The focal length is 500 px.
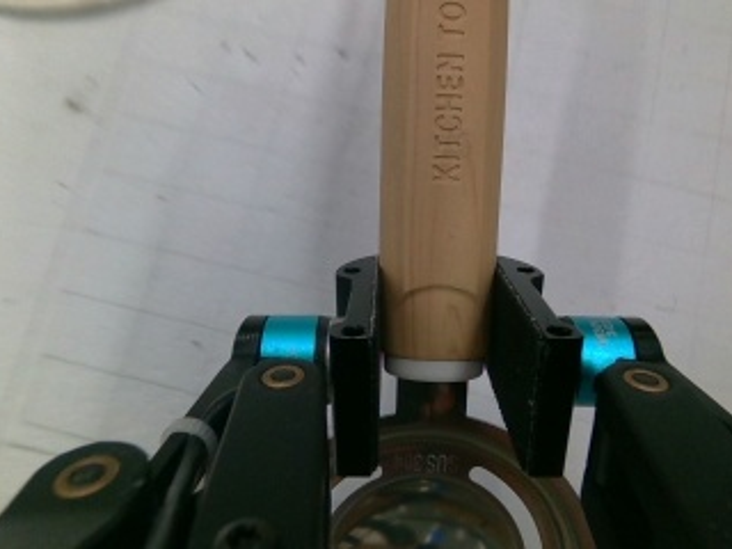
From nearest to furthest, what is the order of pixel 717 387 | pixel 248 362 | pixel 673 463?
pixel 673 463 → pixel 248 362 → pixel 717 387

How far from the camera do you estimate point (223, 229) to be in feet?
0.513

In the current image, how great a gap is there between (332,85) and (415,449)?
12.2cm

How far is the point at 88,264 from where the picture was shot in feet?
0.511

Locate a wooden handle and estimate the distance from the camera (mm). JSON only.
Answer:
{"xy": [442, 172], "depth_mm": 75}

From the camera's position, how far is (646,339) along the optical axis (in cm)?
7.6

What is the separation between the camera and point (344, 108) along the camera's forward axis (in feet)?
0.531

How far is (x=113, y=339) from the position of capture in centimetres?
15.2

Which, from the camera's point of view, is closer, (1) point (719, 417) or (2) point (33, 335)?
(1) point (719, 417)

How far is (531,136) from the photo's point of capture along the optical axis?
0.159 metres

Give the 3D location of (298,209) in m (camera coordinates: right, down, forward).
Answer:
(-0.021, -0.020, 0.157)

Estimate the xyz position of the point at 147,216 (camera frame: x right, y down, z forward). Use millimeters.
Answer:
(-68, -18, 158)

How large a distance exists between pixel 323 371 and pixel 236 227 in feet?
0.300

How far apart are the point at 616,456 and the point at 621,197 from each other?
11.4 cm

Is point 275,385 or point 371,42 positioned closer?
point 275,385

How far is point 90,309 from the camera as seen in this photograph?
153 millimetres

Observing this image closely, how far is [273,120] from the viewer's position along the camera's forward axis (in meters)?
0.162

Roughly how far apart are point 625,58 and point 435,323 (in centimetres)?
14.0
